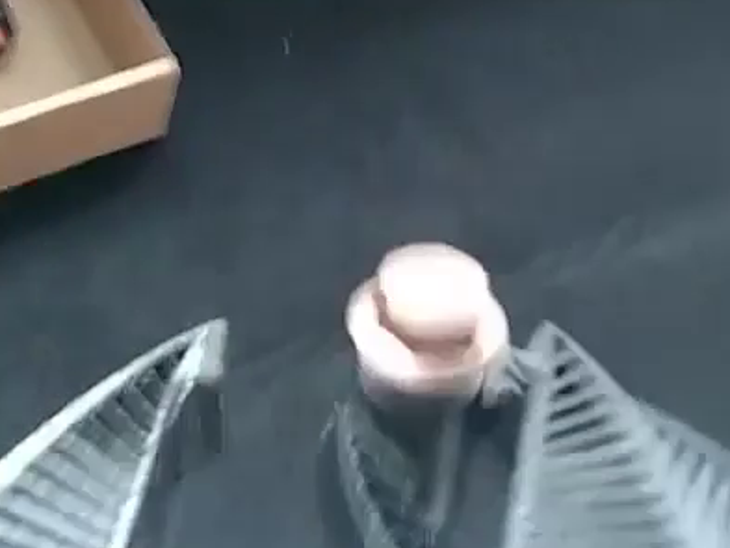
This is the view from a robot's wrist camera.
[INFO] distance camera to point (84, 313): 0.267 meters
[INFO] Euclidean point (277, 101)–point (678, 84): 0.196 meters
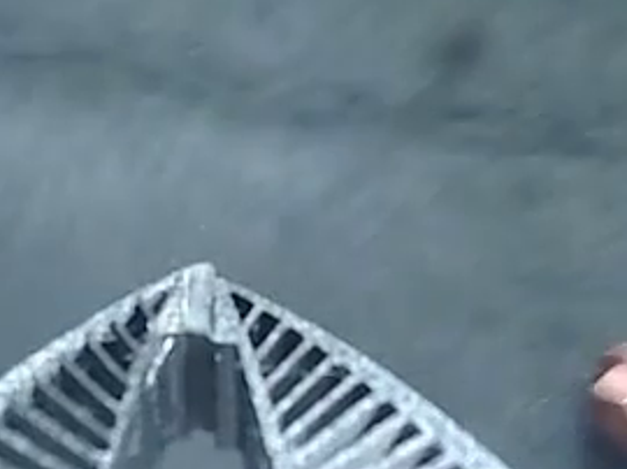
[INFO] distance camera to point (191, 289): 0.122 meters
[INFO] Euclidean point (191, 289)–point (519, 29): 0.118 meters
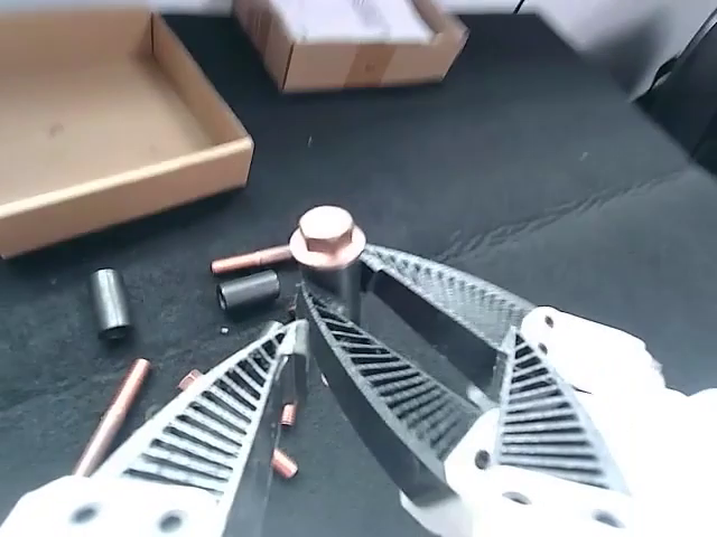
[INFO] distance camera to point (183, 21): 0.444 meters
[INFO] Euclidean point (183, 21)–point (401, 46): 0.192 meters
